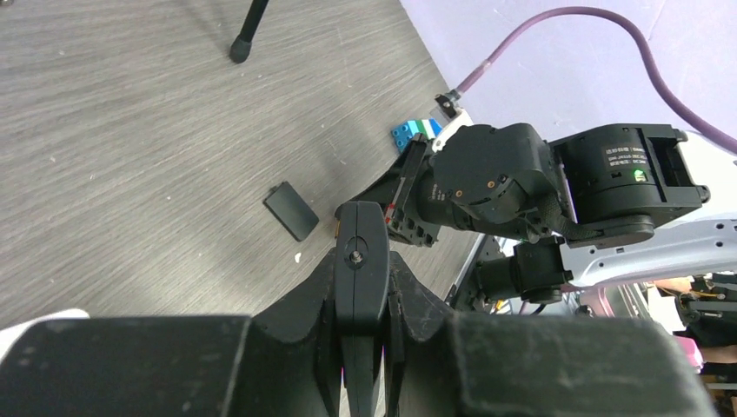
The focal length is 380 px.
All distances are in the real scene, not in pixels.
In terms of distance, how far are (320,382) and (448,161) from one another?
0.692 feet

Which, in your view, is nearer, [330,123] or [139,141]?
[139,141]

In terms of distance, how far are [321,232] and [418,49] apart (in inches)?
17.92

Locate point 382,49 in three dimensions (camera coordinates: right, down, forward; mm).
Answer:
(23, -260, 609)

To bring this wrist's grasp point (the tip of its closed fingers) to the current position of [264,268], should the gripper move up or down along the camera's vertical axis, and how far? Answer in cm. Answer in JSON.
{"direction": "down", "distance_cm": 3.6}

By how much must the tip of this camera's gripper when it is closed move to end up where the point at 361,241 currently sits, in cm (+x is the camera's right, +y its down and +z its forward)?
(0.1, -1.1, -5.6)

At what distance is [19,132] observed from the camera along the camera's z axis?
0.830 feet

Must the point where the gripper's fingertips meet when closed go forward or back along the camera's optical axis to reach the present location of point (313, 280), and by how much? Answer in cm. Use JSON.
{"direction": "back", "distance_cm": 4.5}

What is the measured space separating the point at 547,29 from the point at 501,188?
0.550 metres

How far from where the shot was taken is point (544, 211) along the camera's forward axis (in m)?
0.266

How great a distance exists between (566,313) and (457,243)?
0.391 meters

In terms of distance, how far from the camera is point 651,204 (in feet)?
0.787

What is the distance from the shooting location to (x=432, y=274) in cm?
52.7

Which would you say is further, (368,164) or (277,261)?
(368,164)

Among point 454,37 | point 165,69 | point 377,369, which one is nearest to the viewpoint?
point 377,369

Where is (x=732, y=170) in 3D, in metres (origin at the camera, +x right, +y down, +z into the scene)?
(0.250, -0.027, 0.256)

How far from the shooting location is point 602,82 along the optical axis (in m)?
0.643

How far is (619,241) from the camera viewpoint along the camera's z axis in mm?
263

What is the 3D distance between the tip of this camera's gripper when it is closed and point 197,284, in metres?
0.211

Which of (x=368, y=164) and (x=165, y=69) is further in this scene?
(x=368, y=164)

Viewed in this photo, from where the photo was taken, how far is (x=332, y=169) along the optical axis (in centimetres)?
45.0

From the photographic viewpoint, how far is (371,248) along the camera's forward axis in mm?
92

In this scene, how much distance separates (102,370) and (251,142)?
1.221 ft

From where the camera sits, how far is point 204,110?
0.354m

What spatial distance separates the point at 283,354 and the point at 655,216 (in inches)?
11.57

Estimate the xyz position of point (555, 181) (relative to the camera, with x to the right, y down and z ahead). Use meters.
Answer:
(0.126, -0.019, 0.252)

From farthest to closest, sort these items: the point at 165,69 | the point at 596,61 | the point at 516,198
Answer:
1. the point at 596,61
2. the point at 165,69
3. the point at 516,198
